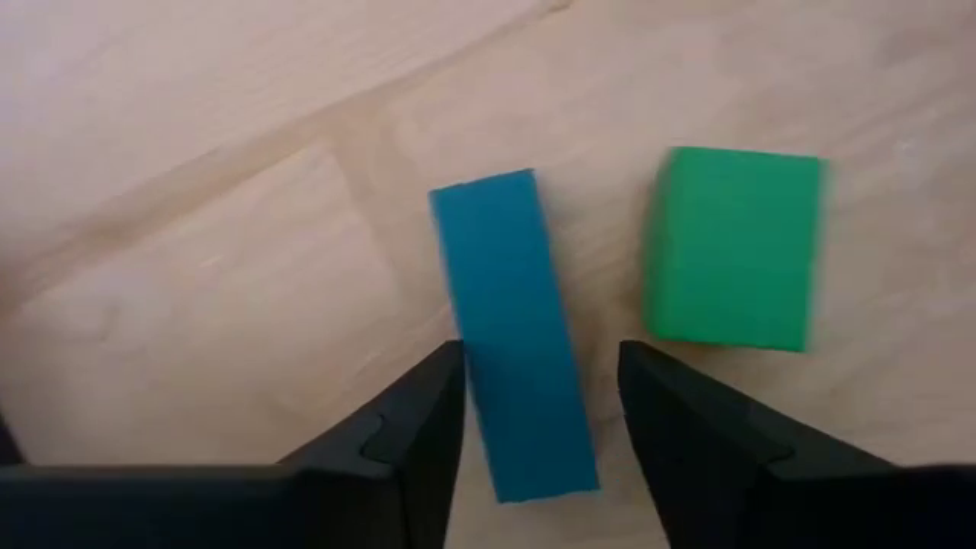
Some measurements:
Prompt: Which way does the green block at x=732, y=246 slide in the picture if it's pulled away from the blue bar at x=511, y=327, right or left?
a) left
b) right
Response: b)

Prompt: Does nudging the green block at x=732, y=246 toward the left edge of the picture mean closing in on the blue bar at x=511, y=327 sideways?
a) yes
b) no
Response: a)

